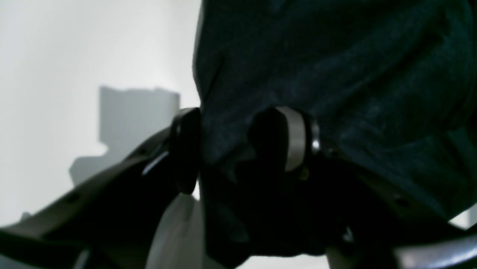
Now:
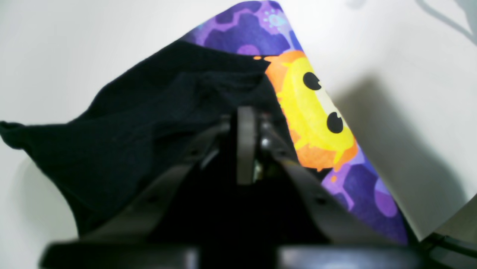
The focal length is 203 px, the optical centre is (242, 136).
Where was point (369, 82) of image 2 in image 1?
out of view
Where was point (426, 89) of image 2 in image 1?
out of view
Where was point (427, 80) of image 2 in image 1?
out of view
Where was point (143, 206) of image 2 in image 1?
on the gripper
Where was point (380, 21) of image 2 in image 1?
out of view
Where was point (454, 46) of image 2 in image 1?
out of view
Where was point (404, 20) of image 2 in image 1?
out of view
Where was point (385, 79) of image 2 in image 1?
out of view
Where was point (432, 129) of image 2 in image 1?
out of view
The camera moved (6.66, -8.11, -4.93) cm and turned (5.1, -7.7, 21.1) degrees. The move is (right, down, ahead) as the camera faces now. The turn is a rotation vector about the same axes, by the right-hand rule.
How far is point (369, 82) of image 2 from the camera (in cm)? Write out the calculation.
Same point in image 1: out of view, so can't triangulate
Depth ≈ 18.1 cm
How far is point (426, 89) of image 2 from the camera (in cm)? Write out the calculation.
Same point in image 1: out of view, so can't triangulate
Depth ≈ 17.7 cm
